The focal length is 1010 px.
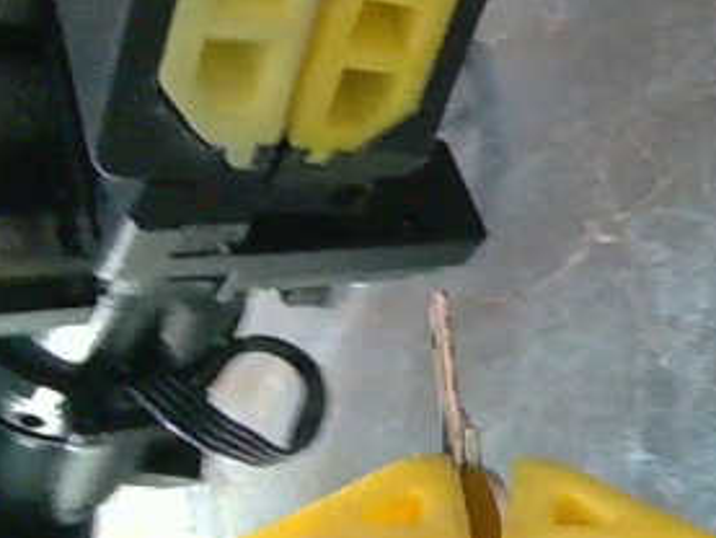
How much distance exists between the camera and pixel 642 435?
0.197 meters

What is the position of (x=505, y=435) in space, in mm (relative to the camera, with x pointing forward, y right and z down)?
(260, 38, 42)

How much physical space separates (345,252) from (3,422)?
0.277 feet

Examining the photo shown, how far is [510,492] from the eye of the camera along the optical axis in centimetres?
8.5

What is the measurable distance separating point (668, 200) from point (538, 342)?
0.201 ft

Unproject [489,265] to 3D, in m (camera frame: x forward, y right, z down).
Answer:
(0.285, 0.037, -0.001)

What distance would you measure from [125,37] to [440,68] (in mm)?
48

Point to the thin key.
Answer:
[448, 389]

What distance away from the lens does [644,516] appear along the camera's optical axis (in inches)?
3.17

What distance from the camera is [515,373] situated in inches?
10.16

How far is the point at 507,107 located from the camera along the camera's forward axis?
0.939 feet

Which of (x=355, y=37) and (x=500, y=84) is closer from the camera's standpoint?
(x=355, y=37)

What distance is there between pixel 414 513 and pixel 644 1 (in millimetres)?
163

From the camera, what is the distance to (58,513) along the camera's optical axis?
242mm

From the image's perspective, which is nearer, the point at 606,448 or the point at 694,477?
the point at 694,477

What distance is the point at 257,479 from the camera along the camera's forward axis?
1.833 feet

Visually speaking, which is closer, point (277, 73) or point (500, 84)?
point (277, 73)

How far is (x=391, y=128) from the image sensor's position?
153 millimetres
